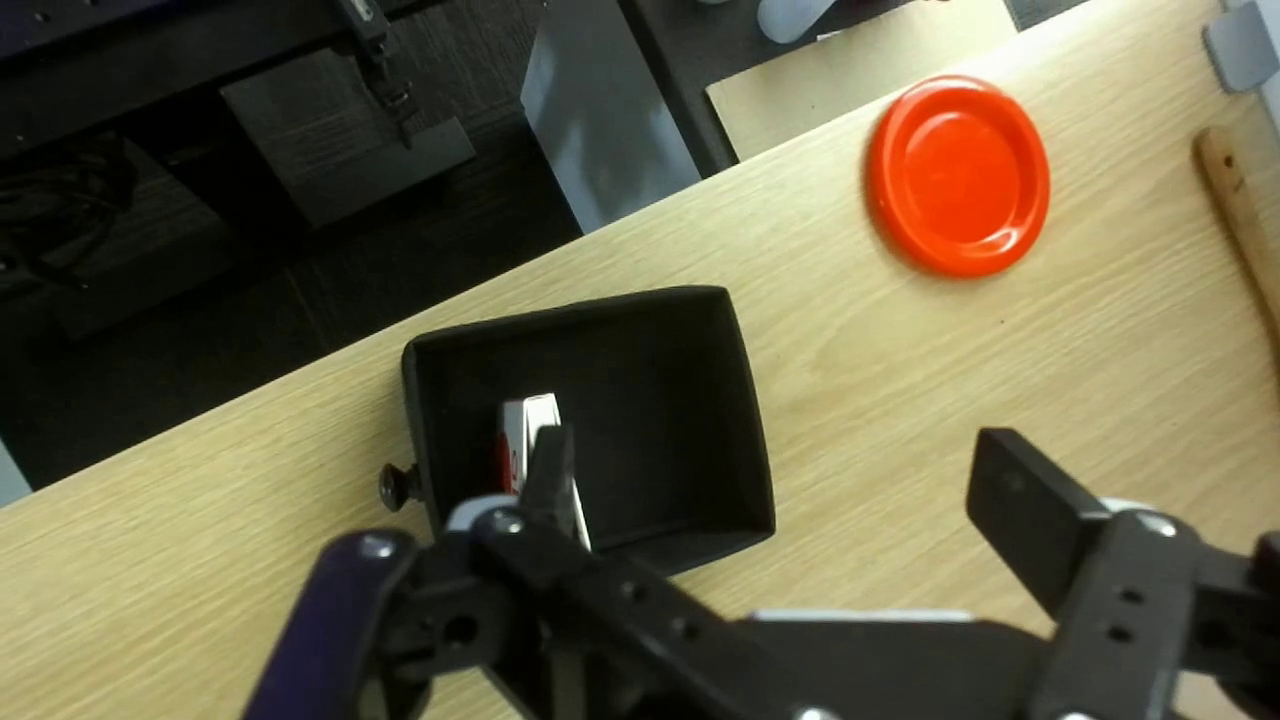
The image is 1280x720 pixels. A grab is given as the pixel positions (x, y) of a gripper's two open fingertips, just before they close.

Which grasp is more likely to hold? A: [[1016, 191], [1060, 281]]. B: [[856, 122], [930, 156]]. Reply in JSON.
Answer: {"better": "B", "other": "finger_hits_object"}

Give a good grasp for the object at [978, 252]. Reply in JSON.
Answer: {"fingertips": [[911, 66], [940, 140]]}

